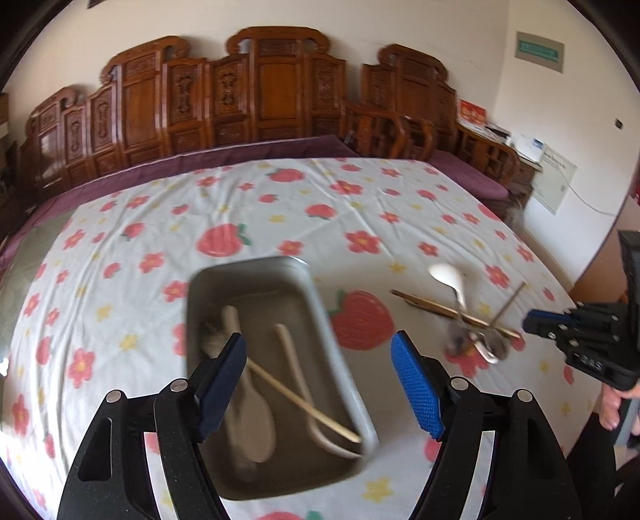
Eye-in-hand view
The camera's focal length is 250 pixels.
### The metal tray at [320, 316] closer than the pale spoon at [250, 416]?
No.

### Distance, the pale spoon at [250, 416] to the metal tray at [320, 316]? Report lengths in cm.
10.9 cm.

### Find the distance between the flowered cloth at [120, 280] and the camera. Report lengths in cm.
26.8 cm.

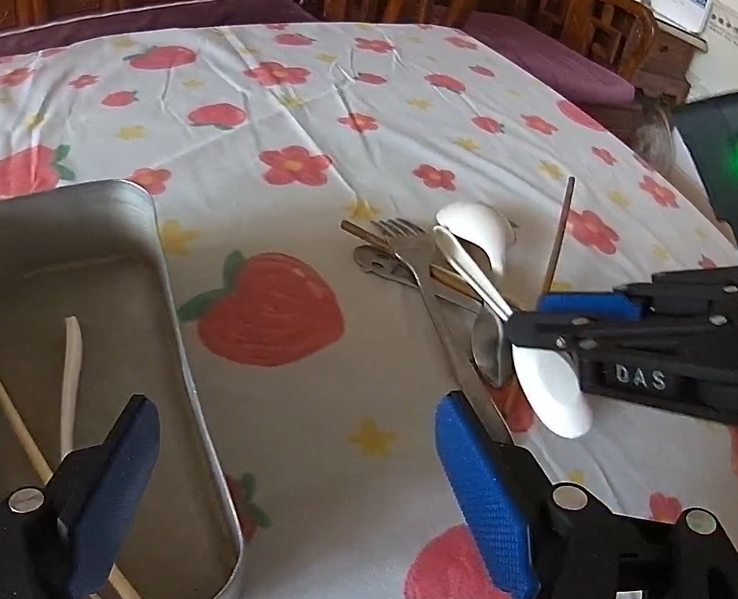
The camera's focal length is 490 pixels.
### The surface at [96, 167] closer than the white spoon at [70, 371]?
No.

### Distance, the chopstick at [9, 407] to the white spoon at [70, 371]? Report lengths in cm.
3.5 cm.

### Find the distance between the chopstick at [9, 407] and the camera. Report lengths in cm.
17.2 cm.

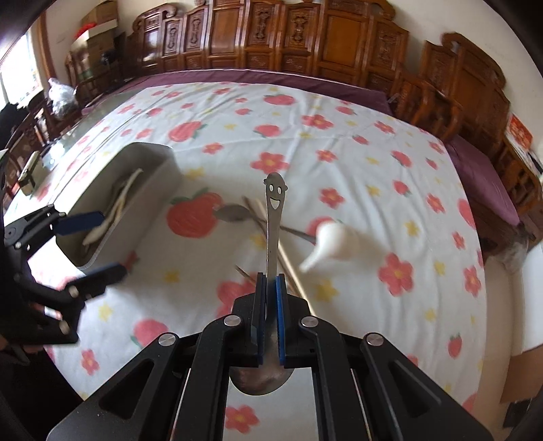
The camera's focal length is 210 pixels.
### The surface at [195, 209] closer than the smiley-handled spoon at [273, 217]?
No.

### Distance, the surface at [98, 178] to the smiley-handled spoon at [273, 217]? Report lengths in cm.
29.5 cm.

### Find the distance between the surface at [226, 268] and the camera. Report lengths in cm.
22.4 cm.

